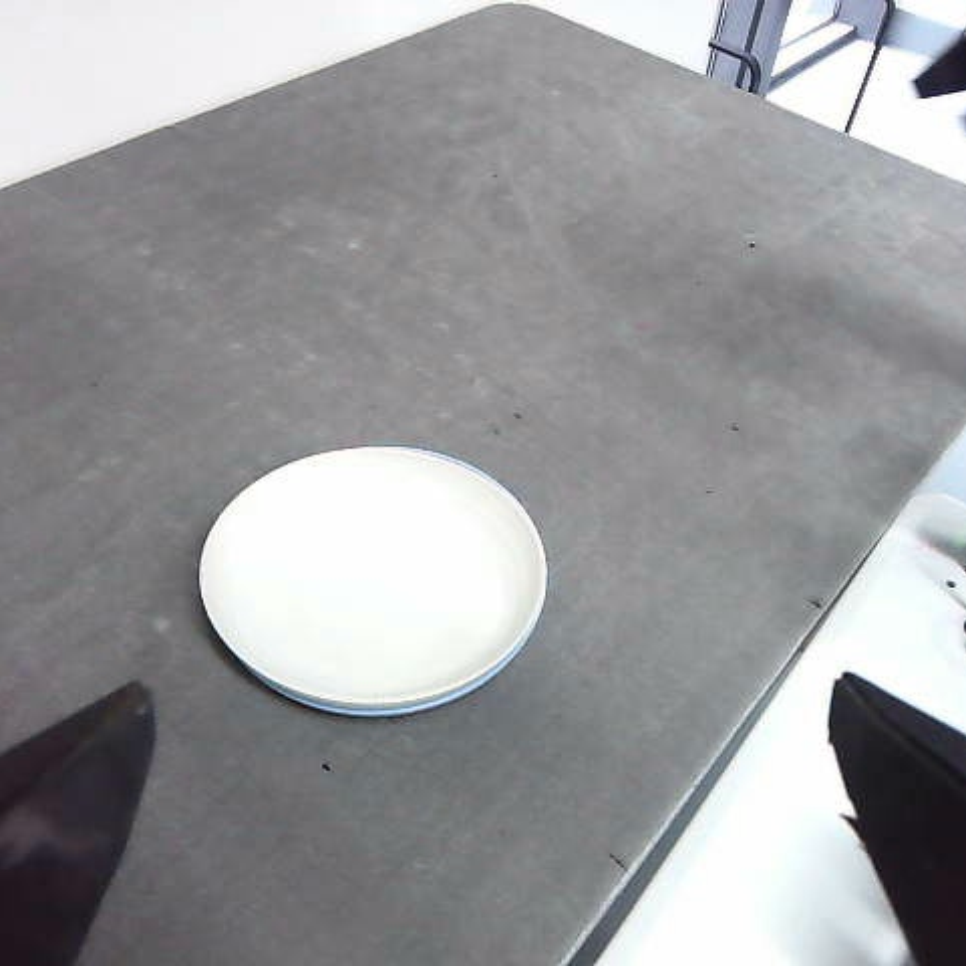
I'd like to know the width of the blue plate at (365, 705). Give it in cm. Something like 21.0 centimeters.
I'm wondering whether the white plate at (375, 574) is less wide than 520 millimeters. Yes.
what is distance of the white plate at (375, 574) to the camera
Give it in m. I'd say 0.573 meters.
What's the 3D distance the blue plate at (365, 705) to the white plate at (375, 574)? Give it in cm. It's about 9.8 centimeters.
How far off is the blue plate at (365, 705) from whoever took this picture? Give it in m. It's roughly 0.500 meters from the lens.
